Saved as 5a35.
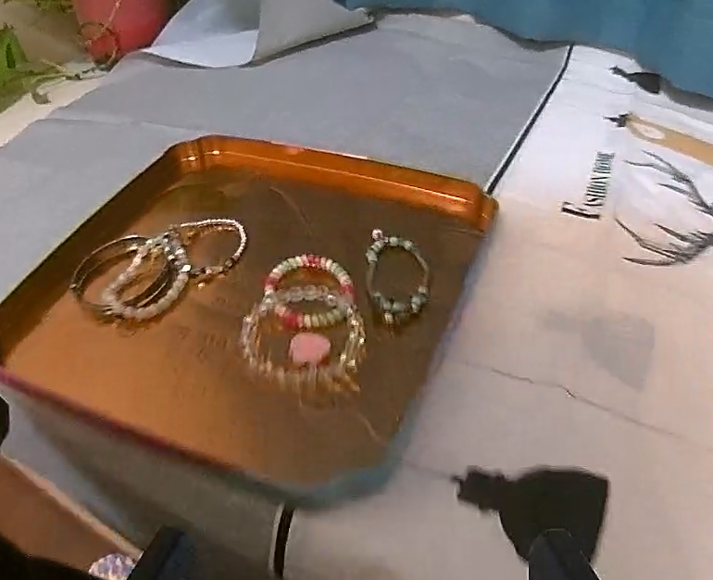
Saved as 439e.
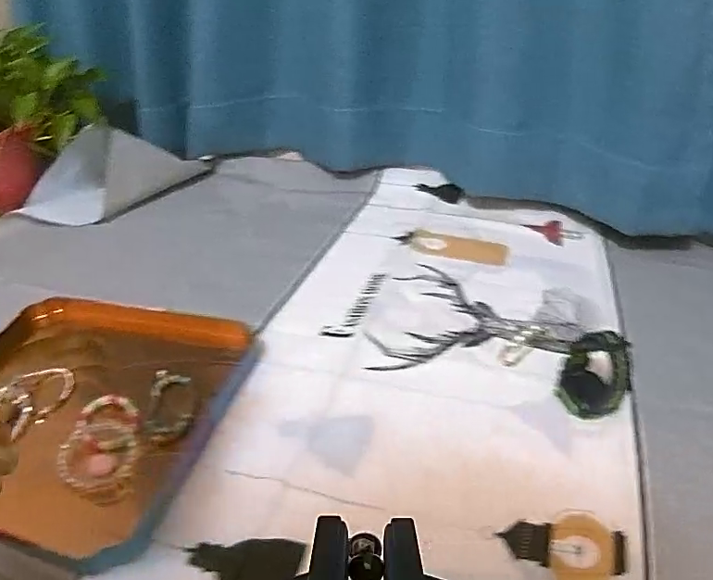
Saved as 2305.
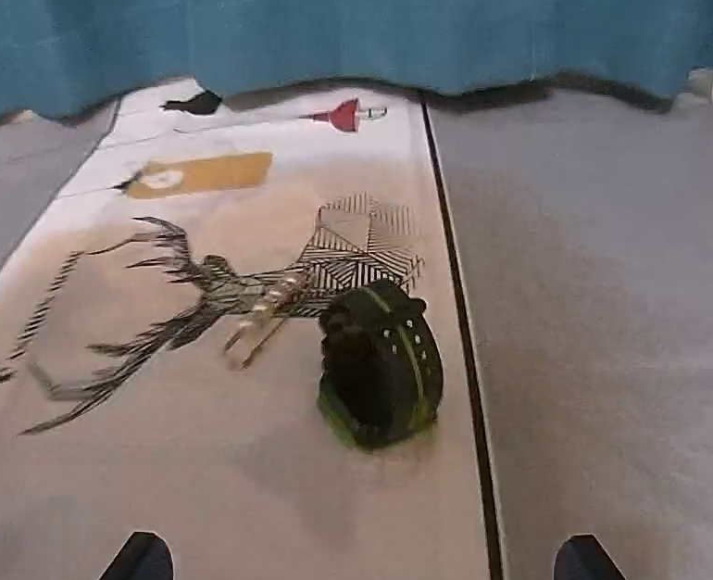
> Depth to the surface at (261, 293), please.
Approximately 12.0 inches.
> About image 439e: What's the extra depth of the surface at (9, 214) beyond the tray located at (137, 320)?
Around 9.5 inches deeper.
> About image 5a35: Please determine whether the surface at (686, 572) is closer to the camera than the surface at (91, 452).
Yes
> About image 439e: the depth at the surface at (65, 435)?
It's about 14.7 inches away.
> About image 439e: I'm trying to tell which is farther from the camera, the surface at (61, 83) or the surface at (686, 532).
Probably the surface at (61, 83).
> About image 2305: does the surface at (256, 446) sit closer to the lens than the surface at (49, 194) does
Yes
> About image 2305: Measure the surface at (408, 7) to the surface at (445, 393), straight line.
Around 13.6 inches.
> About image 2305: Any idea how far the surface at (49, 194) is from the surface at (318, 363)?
Roughly 13.4 inches.
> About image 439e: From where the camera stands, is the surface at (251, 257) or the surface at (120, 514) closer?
I'd say the surface at (120, 514).
